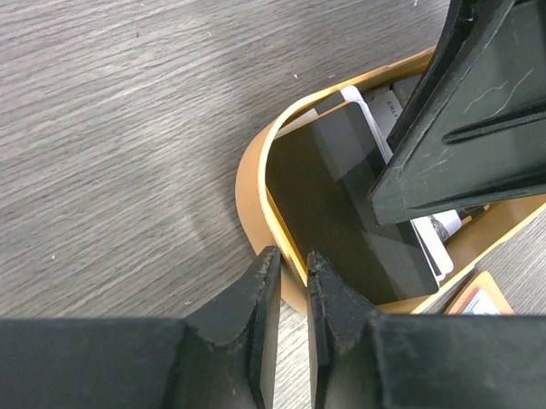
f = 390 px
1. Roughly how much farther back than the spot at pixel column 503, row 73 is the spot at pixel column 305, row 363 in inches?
3 inches
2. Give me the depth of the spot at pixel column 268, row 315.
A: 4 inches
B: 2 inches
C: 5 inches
A
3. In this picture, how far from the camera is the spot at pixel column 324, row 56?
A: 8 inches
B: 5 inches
A
